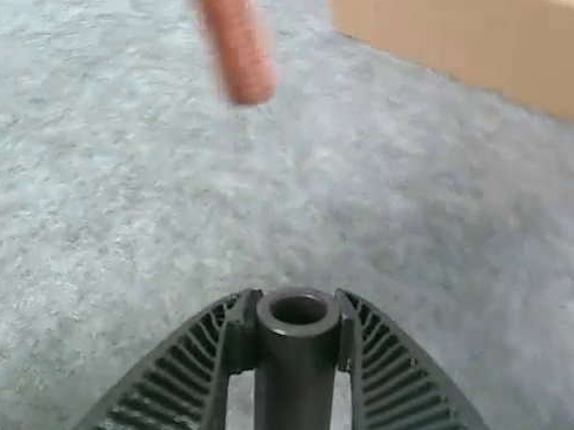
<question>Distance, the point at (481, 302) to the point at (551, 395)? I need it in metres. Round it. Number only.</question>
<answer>0.05</answer>
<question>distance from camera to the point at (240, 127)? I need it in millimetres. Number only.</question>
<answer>307</answer>
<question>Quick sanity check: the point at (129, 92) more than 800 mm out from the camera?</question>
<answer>no</answer>
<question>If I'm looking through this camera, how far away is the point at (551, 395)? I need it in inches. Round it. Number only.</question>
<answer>8</answer>
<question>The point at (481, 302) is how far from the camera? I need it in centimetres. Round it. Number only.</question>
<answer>24</answer>
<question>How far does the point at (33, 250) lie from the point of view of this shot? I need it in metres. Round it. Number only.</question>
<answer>0.28</answer>
